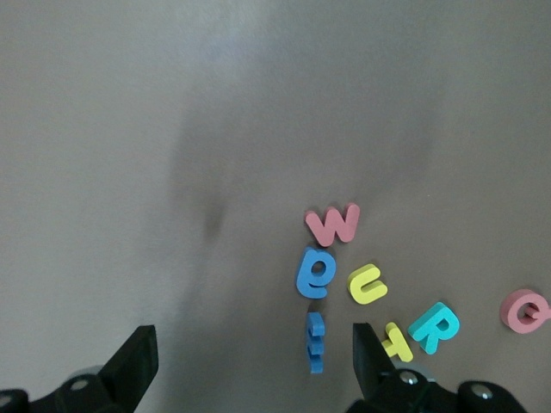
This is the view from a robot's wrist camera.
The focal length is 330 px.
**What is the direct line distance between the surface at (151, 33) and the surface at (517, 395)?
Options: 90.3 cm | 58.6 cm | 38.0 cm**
38.0 cm

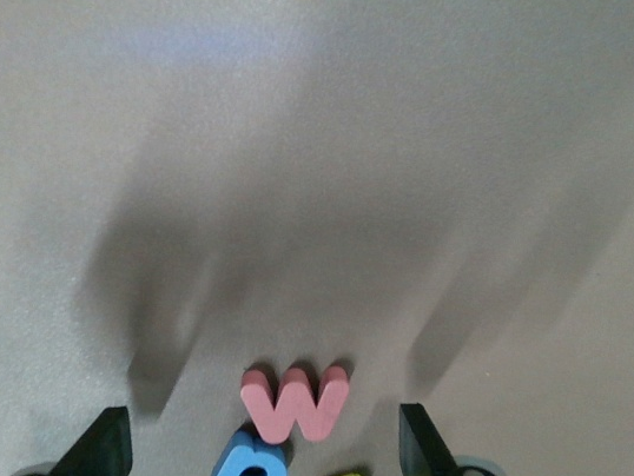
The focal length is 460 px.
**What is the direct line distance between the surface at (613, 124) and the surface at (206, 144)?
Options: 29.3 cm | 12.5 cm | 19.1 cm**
12.5 cm

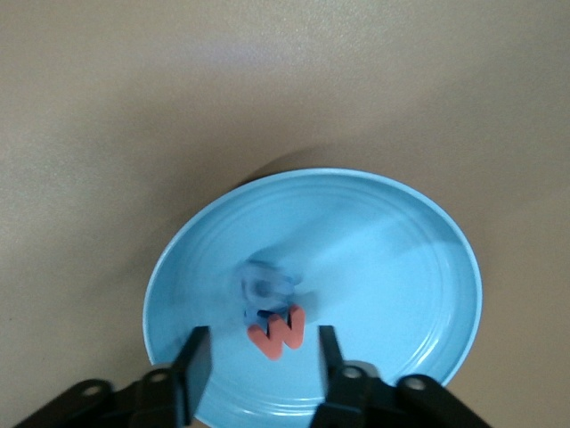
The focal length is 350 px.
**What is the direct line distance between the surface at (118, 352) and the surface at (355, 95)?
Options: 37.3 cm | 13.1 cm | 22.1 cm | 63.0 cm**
22.1 cm

